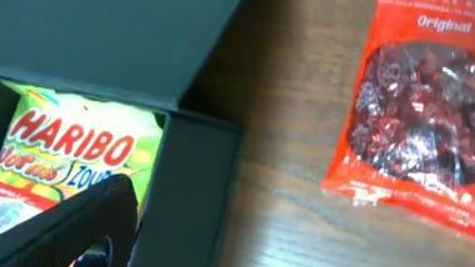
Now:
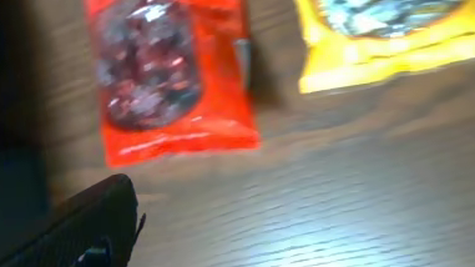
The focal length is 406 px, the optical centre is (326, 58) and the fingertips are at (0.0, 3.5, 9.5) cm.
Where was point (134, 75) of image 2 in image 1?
[403, 117]
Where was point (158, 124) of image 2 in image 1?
[415, 178]
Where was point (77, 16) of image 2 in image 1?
[338, 26]
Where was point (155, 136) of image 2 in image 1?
[402, 187]
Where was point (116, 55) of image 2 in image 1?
[390, 89]
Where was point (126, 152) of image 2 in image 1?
[353, 185]
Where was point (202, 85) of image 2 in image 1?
out of view
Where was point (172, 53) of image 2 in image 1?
[464, 119]
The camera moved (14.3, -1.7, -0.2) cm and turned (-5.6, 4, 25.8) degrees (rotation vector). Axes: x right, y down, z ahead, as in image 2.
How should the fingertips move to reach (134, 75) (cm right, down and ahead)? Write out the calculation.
Same point in image 1: (403, 117)
Lens distortion: small
With the camera's turn undone = (403, 117) rotated by (5.6, -4, -25.8) degrees = (383, 45)
Parallax in x = 383 − 134 = 249 px
Pixels from centre = 383 − 326 = 57 px
Depth = (focal length × move right − pixels from centre × move ahead) ÷ parallax = (406 × 14.3 − 57 × (-0.2)) ÷ 249 = (5805.8 − (-11.4)) ÷ 249 = 5817.2 ÷ 249 = 23.4 cm
Right of the camera = (x − centre x) × depth ÷ focal length = (134 − 326) × 23.4 ÷ 406 = -11.1 cm
Down from the camera = (y − centre y) × depth ÷ focal length = (75 − 58) × 23.4 ÷ 406 = 1.0 cm
Offset = (right, down, depth) − fingertips = (-11.1, 1.0, 23.4) − (0.0, 3.5, 9.5) = (-11.1, -2.5, 13.9) cm
Would the fingertips close on that exact spot? no
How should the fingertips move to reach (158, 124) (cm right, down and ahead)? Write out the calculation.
Same point in image 1: (415, 178)
Lens distortion: small
With the camera's turn undone = (415, 178) rotated by (5.6, -4, -25.8) degrees = (418, 93)
Parallax in x = 418 − 158 = 260 px
Pixels from centre = 418 − 326 = 92 px
Depth = (focal length × move right − pixels from centre × move ahead) ÷ parallax = (406 × 14.3 − 92 × (-0.2)) ÷ 260 = (5805.8 − (-18.4)) ÷ 260 = 5824.2 ÷ 260 = 22.4 cm
Right of the camera = (x − centre x) × depth ÷ focal length = (158 − 326) × 22.4 ÷ 406 = -9.3 cm
Down from the camera = (y − centre y) × depth ÷ focal length = (124 − 58) × 22.4 ÷ 406 = 3.6 cm
Offset = (right, down, depth) − fingertips = (-9.3, 3.6, 22.4) − (0.0, 3.5, 9.5) = (-9.3, 0.1, 12.9) cm
Would the fingertips close on that exact spot? no
